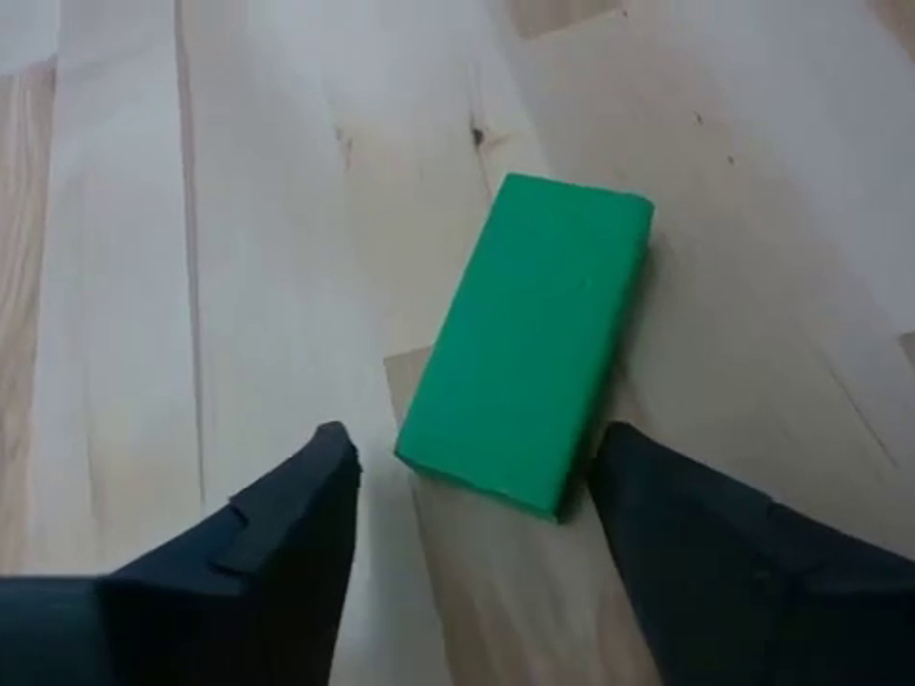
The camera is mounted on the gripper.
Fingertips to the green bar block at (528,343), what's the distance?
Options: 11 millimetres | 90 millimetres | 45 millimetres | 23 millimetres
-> 23 millimetres
